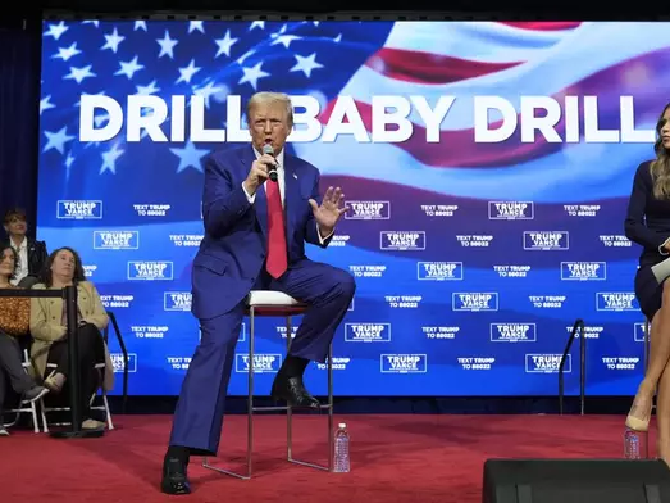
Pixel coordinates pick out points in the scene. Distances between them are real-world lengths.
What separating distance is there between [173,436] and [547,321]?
4.51 metres

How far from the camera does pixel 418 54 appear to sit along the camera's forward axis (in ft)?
24.8

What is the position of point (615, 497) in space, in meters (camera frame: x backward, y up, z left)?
(-1.80, -0.46, -0.53)

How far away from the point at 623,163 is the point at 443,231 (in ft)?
4.87

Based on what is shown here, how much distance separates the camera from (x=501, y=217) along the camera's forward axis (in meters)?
7.39

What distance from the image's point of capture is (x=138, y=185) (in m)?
7.44

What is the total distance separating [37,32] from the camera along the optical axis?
318 inches

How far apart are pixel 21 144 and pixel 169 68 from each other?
57.0 inches

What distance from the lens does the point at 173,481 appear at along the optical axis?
10.6 feet

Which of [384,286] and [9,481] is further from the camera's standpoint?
[384,286]

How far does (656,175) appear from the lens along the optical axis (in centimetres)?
373

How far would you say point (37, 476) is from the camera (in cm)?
377

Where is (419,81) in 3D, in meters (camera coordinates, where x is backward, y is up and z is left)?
(-7.51, 1.32, -0.66)

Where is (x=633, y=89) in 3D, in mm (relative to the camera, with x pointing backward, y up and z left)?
(-7498, 1265, -2330)

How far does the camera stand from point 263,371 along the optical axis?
7253 mm

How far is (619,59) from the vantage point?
7530 millimetres

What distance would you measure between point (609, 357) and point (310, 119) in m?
2.91

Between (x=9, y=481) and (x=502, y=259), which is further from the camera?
(x=502, y=259)

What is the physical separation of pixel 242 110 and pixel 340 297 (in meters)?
4.04

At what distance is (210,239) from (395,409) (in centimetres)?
408

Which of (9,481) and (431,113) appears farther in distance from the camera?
(431,113)
